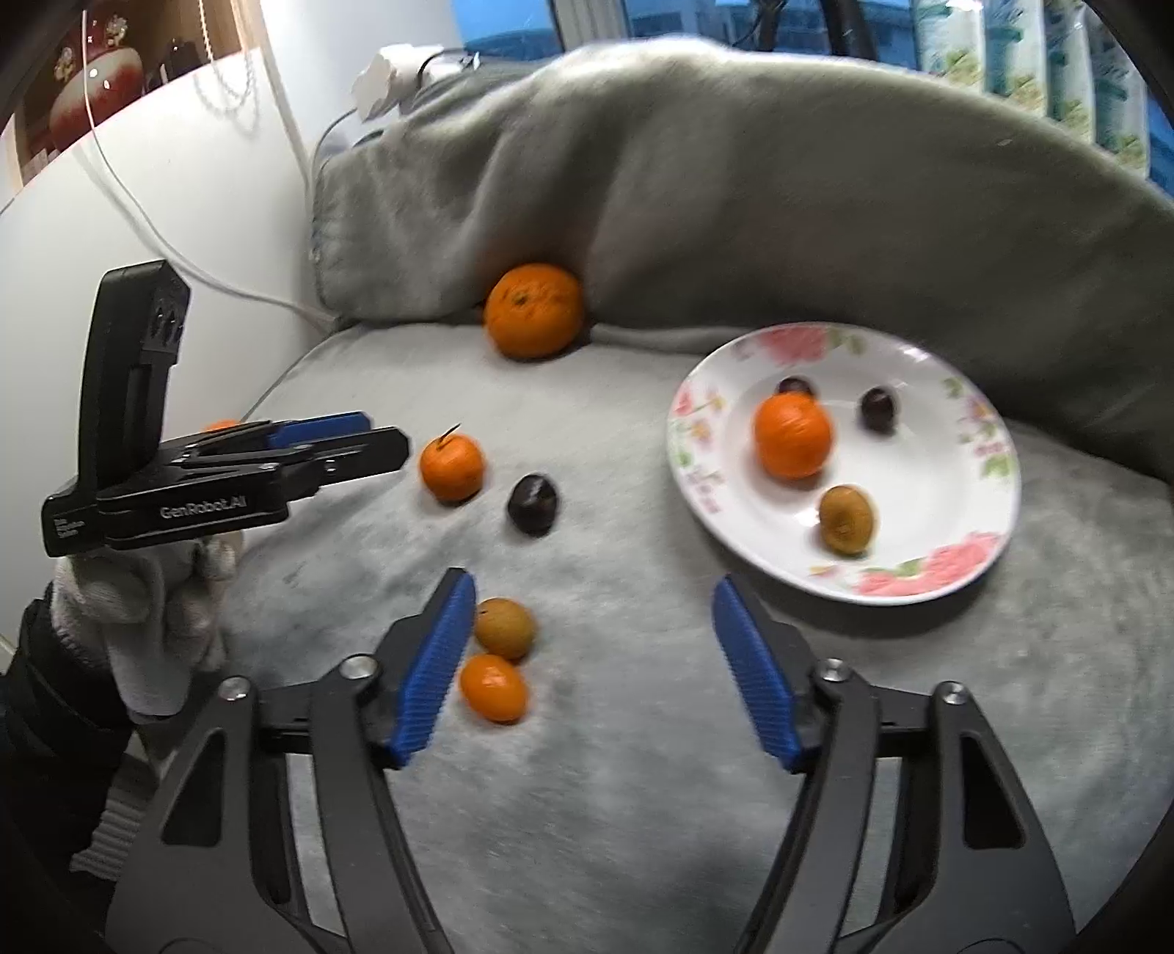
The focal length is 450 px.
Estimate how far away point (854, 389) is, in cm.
22.7
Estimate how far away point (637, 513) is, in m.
0.21
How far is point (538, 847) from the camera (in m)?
0.12
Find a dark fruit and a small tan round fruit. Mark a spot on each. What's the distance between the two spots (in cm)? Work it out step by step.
Dark fruit: at (532, 508), depth ≈ 20.9 cm
Small tan round fruit: at (845, 511), depth ≈ 16.0 cm
Difference across the image ≈ 13.0 cm
Depth difference = 20.9 - 16.0 = 4.9 cm
Distance = √(difference across the image² + depth difference²) = √(13.0² + 4.9²) = 13.9 cm
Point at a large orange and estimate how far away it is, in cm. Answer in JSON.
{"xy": [536, 303], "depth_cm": 29.3}
